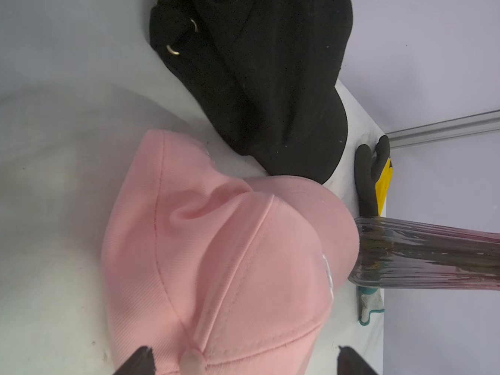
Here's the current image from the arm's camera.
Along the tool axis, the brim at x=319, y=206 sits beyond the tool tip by 0.164 metres.
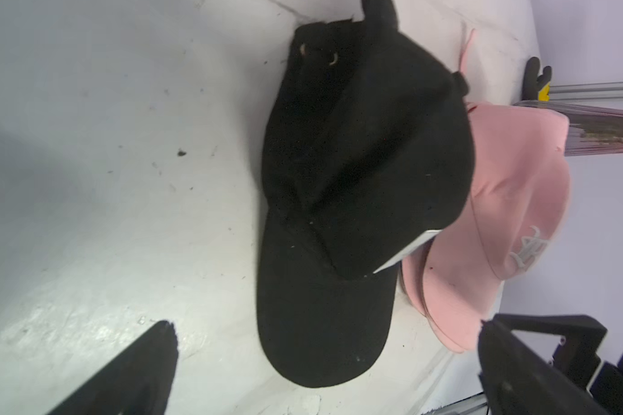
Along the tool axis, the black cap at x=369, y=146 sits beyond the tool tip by 0.075 metres.
